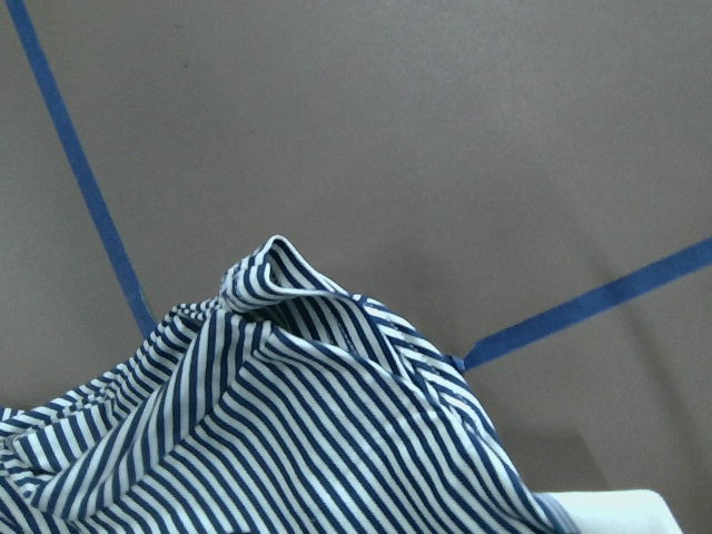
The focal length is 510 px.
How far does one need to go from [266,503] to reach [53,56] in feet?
0.83

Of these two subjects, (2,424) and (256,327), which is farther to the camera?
(2,424)

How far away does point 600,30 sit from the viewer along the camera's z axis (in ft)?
0.72

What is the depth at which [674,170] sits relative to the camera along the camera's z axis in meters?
0.21

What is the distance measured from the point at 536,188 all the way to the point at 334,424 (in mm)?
130

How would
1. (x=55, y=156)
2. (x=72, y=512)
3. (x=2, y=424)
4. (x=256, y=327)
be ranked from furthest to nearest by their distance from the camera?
(x=55, y=156), (x=2, y=424), (x=72, y=512), (x=256, y=327)

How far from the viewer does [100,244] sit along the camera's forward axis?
263mm

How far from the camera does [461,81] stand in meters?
0.23

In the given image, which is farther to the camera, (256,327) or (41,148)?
(41,148)

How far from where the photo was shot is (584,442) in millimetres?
211

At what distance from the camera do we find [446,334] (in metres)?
0.23

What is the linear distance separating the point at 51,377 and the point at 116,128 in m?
0.13

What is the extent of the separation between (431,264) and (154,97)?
16.3 cm

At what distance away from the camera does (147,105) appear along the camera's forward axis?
0.26 metres

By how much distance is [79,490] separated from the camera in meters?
0.22

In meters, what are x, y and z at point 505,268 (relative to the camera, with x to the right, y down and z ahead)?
(0.064, 0.001, 0.221)

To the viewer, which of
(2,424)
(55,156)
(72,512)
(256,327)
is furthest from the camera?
(55,156)

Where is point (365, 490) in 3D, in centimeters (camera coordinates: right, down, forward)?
(0.3, 9.0, 20.5)

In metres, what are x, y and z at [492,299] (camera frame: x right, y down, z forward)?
(0.058, 0.015, 0.221)

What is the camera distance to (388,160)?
234 millimetres

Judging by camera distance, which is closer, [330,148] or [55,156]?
[330,148]

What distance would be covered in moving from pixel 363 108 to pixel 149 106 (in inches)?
4.36

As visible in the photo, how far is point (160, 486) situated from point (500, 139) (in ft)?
0.68
